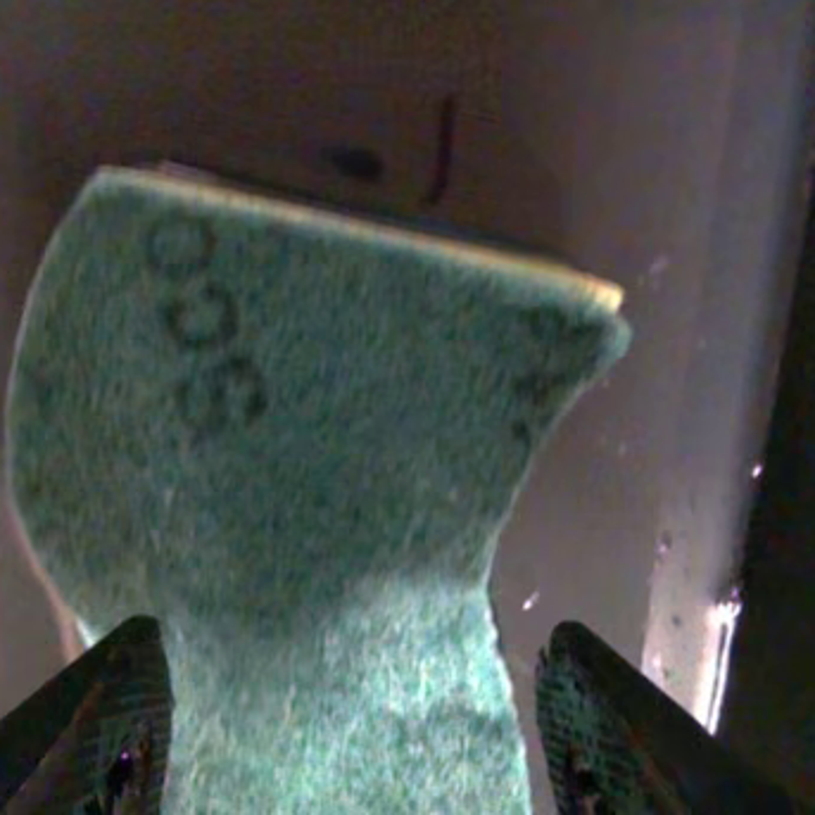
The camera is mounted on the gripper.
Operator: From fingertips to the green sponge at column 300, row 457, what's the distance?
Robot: I'd put it at 26 millimetres.
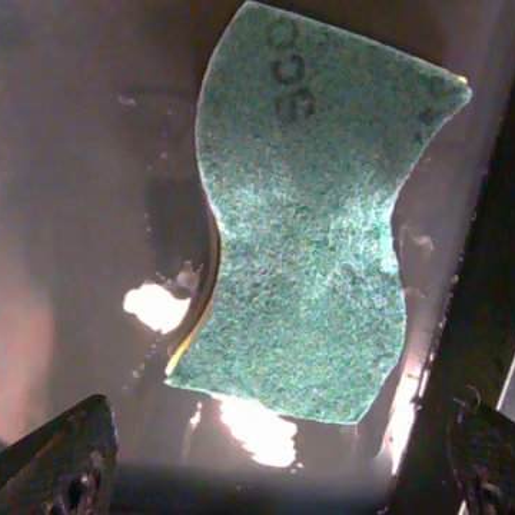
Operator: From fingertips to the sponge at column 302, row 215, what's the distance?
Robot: I'd put it at 64 millimetres.
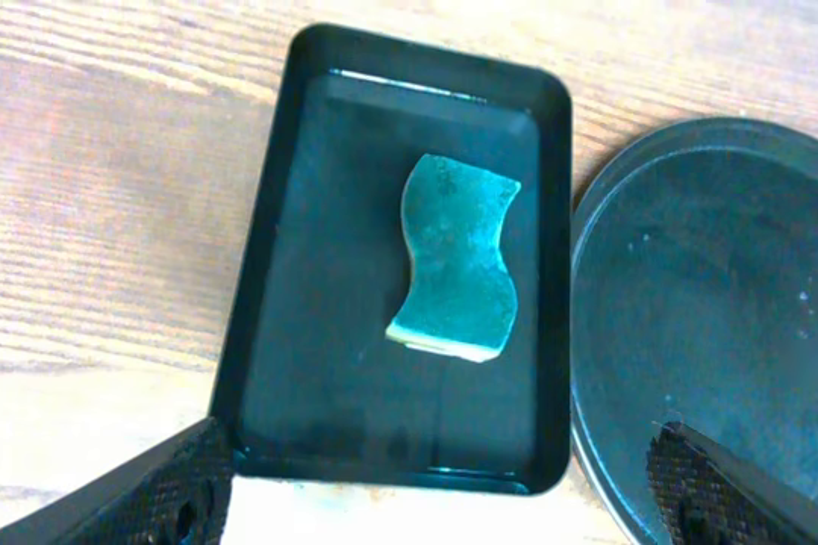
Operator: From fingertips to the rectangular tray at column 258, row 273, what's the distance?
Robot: I'd put it at 217 millimetres.
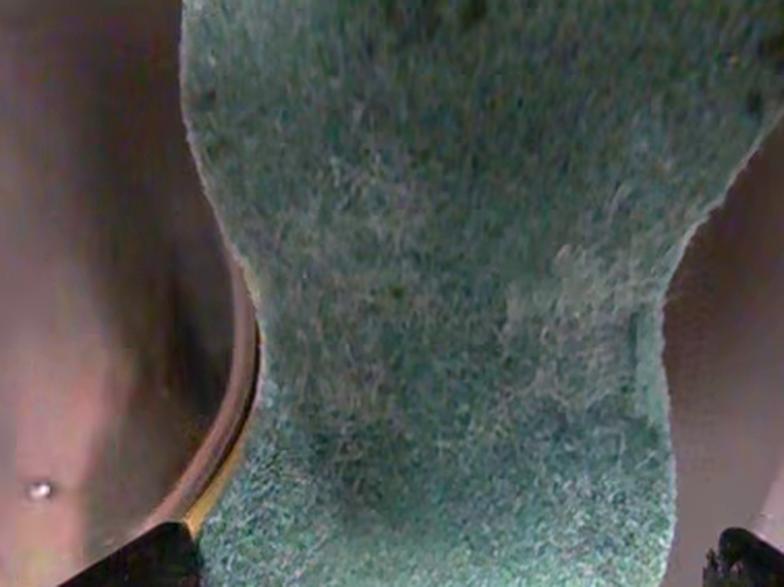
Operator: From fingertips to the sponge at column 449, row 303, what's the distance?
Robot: I'd put it at 40 millimetres.
